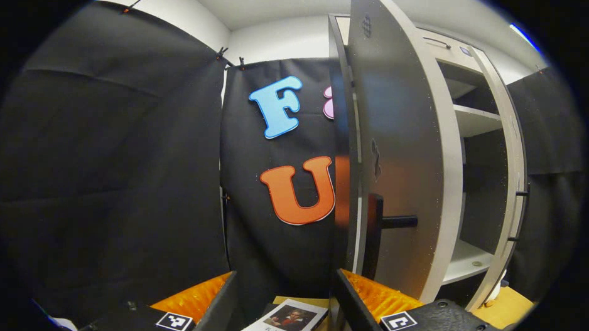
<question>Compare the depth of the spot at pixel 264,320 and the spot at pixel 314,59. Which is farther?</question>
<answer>The spot at pixel 314,59 sits farther back.</answer>
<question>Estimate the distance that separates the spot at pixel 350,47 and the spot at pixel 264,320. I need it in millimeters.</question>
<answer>It comes to 870 mm.</answer>
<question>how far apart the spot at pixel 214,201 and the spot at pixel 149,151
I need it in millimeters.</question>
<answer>About 408 mm.</answer>
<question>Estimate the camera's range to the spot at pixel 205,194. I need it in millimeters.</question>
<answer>Close to 800 mm.</answer>
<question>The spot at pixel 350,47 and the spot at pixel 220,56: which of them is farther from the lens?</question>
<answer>It would be the spot at pixel 220,56.</answer>
